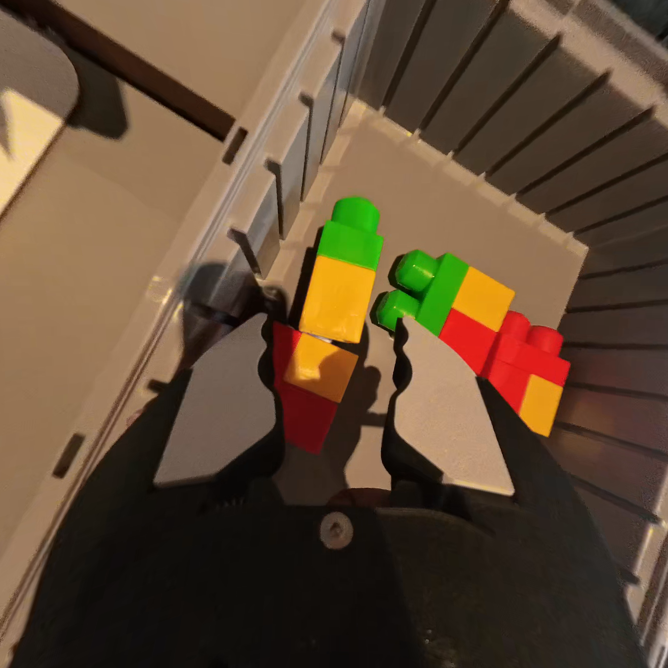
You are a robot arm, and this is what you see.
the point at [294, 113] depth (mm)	113
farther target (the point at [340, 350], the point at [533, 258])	point at [533, 258]
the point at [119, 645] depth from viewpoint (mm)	38
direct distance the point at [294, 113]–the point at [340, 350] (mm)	117
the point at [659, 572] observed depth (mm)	139
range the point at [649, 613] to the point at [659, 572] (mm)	20
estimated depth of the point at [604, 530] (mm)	162
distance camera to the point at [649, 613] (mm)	138
